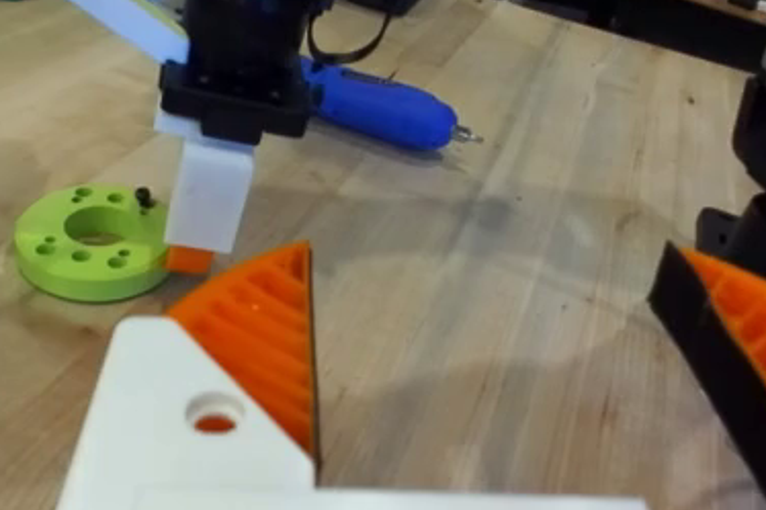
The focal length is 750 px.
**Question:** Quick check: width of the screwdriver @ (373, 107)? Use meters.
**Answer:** Probably around 0.044 meters.

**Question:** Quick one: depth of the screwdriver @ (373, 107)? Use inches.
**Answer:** Close to 22.5 inches.

